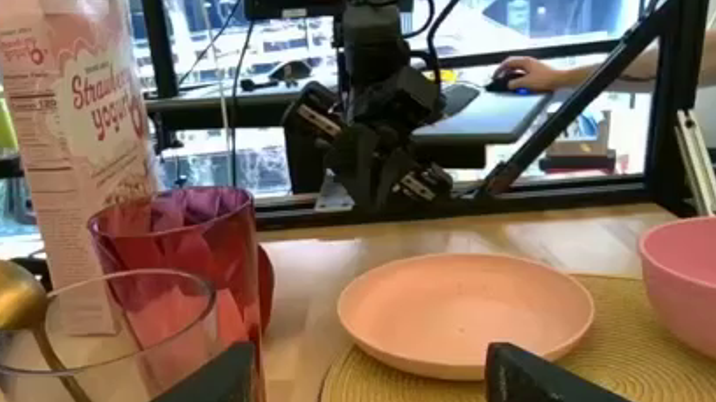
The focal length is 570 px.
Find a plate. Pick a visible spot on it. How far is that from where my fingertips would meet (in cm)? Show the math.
Where the fingertips would meet: pixel (370, 365), depth ≈ 11.0 cm
Plate: pixel (427, 309), depth ≈ 49.6 cm
Ahead = object depth - fingertip depth = 49.6 - 11.0 = 38.6 cm
Right of the fingertips ≈ 8.5 cm
Down from the fingertips ≈ 1.9 cm
Total distance = √(ahead² + right² + down²) = √(38.6² + 8.5² + 1.9²) = 39.6 cm
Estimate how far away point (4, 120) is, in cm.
229.7
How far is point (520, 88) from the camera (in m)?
1.327
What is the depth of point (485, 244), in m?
0.648
